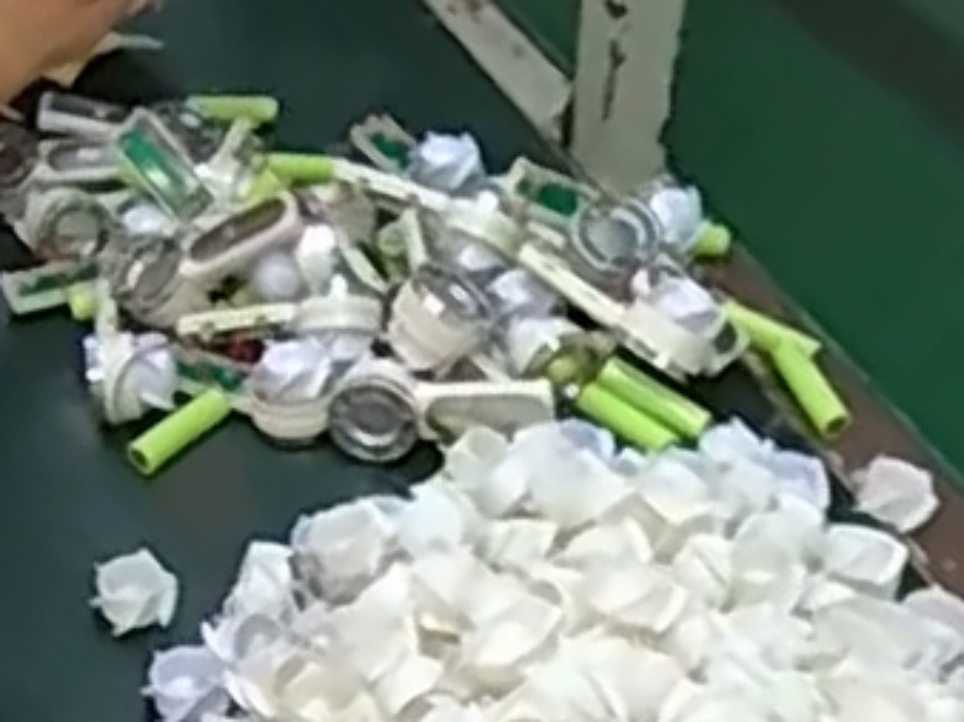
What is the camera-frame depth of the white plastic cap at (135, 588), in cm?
65.8
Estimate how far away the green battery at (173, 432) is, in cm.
73.7
